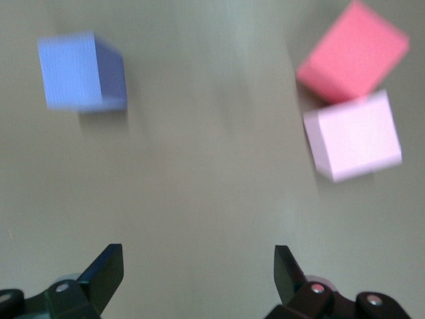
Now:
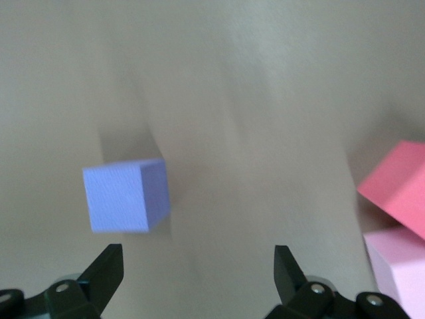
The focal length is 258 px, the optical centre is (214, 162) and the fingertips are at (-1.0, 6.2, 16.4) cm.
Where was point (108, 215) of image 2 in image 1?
[63, 88]
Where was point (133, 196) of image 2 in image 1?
[87, 69]
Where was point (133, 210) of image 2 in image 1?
[88, 83]
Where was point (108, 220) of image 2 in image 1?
[63, 94]
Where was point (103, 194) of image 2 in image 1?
[58, 66]
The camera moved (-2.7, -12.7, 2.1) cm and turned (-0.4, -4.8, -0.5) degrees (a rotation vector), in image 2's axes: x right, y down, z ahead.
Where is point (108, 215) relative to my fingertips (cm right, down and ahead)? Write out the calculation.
Match in image 1: (63, 88)
Lens distortion: small
Without the rotation = (63, 88) rotated by (0.4, 4.8, 0.5) degrees = (91, 88)
Disparity in y = 88 - 215 = -127 px
Pixels from centre = 88 - 162 = -74 px
Depth = (focal length * move down - pixels from centre * move ahead) / disparity = (258 * (-12.7) - (-74) * 2.1) / (-127) = (-3276.6 - (-155.4)) / (-127) = -3121.2 / (-127) = 24.6 cm
Right of the camera = (x - centre x) * depth / focal length = (108 - 214) * 24.6 / 258 = -10.1 cm
Down from the camera = (y - centre y) * depth / focal length = (215 - 162) * 24.6 / 258 = 5.1 cm
From the fingertips = (right, down, depth) - fingertips = (-10.1, 5.1, 24.6) - (-1.0, 6.2, 16.4) = (-9.1, -1.1, 8.2) cm
Is that point where the fingertips would close? no
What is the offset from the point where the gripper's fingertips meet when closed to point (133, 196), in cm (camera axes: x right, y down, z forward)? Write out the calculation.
Match in image 1: (87, 69)
Lens distortion: small
Without the rotation = (87, 69) rotated by (0.4, 4.8, 0.5) degrees = (113, 69)
Disparity in y = 69 - 196 = -127 px
Pixels from centre = 69 - 162 = -93 px
Depth = (focal length * move down - pixels from centre * move ahead) / disparity = (258 * (-12.7) - (-93) * 2.1) / (-127) = (-3276.6 - (-195.3)) / (-127) = -3081.3 / (-127) = 24.3 cm
Right of the camera = (x - centre x) * depth / focal length = (133 - 214) * 24.3 / 258 = -7.6 cm
Down from the camera = (y - centre y) * depth / focal length = (196 - 162) * 24.3 / 258 = 3.2 cm
From the fingertips = (right, down, depth) - fingertips = (-7.6, 3.2, 24.3) - (-1.0, 6.2, 16.4) = (-6.6, -3.0, 7.9) cm
Is that point where the fingertips would close? no
